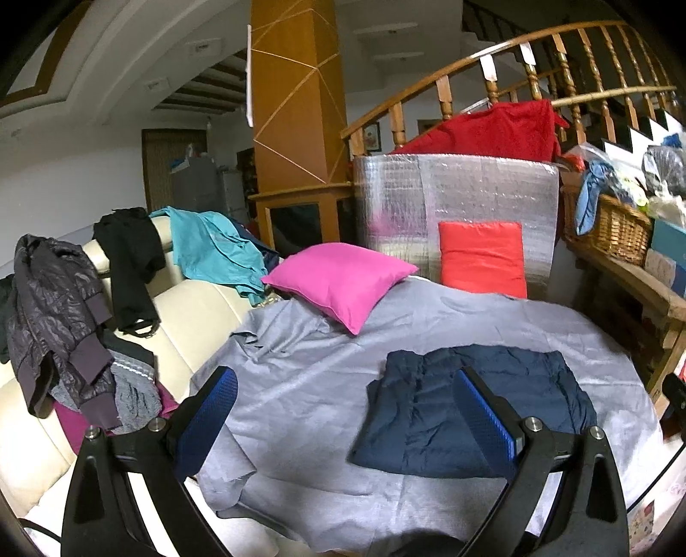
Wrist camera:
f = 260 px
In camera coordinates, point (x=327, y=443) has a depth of 17.0 inches.
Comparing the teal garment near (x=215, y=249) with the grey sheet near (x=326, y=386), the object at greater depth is the teal garment.
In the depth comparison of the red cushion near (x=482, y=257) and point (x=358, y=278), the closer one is point (x=358, y=278).
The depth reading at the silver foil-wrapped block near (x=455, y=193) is 42.1 inches.
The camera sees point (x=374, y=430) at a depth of 15.3 inches.
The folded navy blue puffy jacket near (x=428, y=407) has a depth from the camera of 16.5 inches.
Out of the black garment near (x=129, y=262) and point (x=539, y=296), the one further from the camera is point (x=539, y=296).
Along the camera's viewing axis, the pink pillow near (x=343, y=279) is 31.0 inches out.
